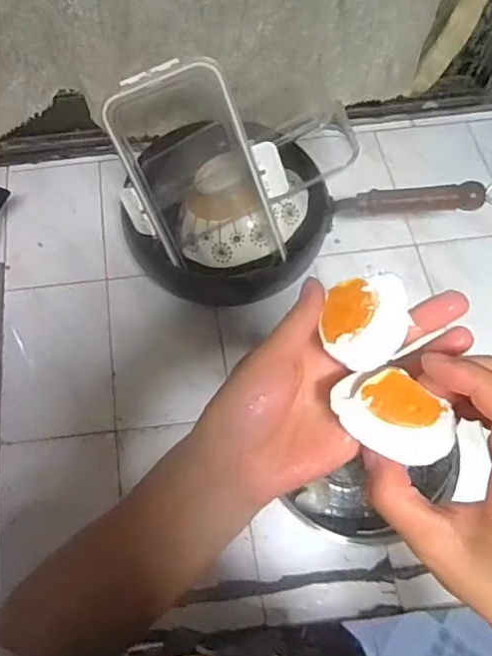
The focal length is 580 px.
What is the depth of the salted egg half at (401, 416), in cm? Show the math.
Opposite edges: (342, 379), (448, 454)
Real size ≈ 6.5 cm
Size in the image = sqrt((448 - 342)^2 + (454 - 379)^2) = 130 px
Depth = focal length * real size / size in the image = 580 * 6.5 / 130 = 29.0 cm
